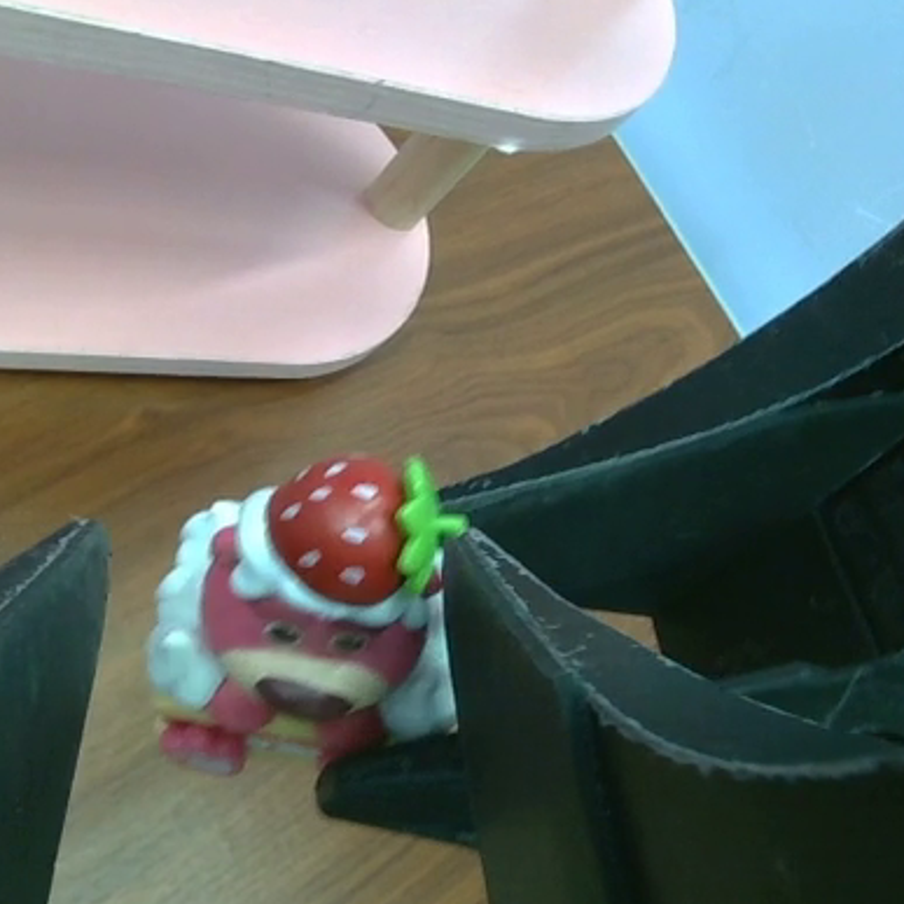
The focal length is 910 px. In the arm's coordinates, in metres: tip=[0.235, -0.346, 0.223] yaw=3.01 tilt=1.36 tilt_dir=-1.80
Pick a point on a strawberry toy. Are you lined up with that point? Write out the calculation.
Strawberry toy: at (309, 620)
Where the gripper would land if lowered vertically: (272, 554)
Gap right in the image ≈ -0.002 m
Gap up in the image ≈ -0.015 m
Image right, in the arm's axes = (cos(yaw), sin(yaw)) = (cos(3.01), sin(3.01)) = (-0.991, 0.131)
Image up, in the arm's axes = (-sin(yaw), cos(yaw)) = (-0.131, -0.991)
Move = gap right * image right + gap up * image up = -0.002 * (-0.991, 0.131) + (-0.015) * (-0.131, -0.991) = (0.004, 0.015) m
Target = tip + move = (0.235, -0.346) + (0.004, 0.015) = (0.239, -0.331) m
Length of the move = sqrt(0.004^2 + 0.015^2) = 0.016 m
Lined up (within 0.02 m)? 0.016 < 0.02, so yes
